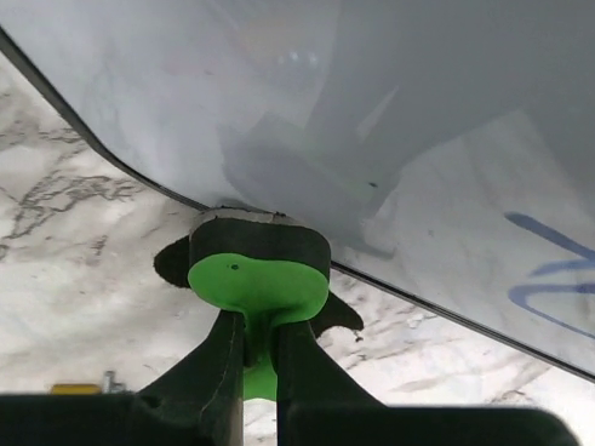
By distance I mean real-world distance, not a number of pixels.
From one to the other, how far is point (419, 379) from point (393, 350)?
0.069ft

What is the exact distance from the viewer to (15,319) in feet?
0.527

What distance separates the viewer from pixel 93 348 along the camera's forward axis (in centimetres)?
16.9

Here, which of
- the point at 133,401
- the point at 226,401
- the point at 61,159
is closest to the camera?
the point at 133,401

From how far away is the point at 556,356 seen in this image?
20.4 centimetres

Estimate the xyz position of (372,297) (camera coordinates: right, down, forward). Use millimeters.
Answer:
(28, 28, 179)

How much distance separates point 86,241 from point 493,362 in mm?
169

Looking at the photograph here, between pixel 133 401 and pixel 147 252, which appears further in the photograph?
pixel 147 252

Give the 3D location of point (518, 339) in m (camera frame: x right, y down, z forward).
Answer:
(0.093, 0.049, 0.197)

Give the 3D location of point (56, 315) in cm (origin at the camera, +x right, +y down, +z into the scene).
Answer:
(-8.5, 3.3, 16.2)

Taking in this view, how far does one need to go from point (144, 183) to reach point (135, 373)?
0.075 meters

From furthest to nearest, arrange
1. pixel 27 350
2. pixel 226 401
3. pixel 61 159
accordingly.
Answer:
pixel 27 350 > pixel 61 159 > pixel 226 401

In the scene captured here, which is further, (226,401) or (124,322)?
(124,322)

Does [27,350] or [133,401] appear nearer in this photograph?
[133,401]

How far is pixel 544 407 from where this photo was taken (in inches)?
8.43

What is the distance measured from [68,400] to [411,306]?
16.3cm

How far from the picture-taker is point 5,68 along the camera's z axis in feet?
0.441

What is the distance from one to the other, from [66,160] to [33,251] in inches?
1.32

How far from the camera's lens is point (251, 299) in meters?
0.131

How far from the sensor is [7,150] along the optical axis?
5.58 inches

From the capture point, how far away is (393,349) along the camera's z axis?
0.621 feet

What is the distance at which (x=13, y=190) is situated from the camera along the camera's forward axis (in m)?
0.146
